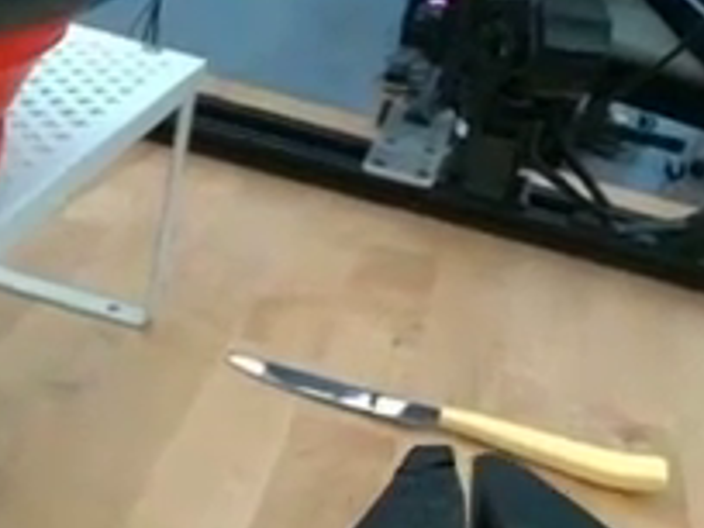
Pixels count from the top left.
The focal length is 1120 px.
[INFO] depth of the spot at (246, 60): 345.6 cm
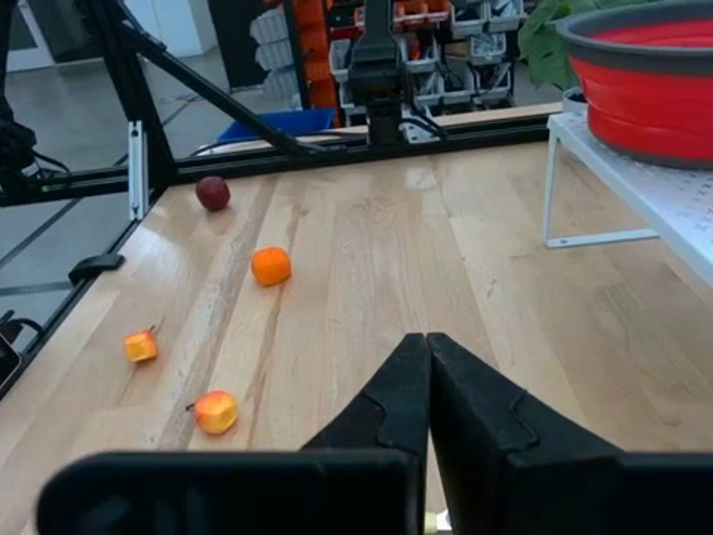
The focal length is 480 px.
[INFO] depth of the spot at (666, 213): 26.6 cm
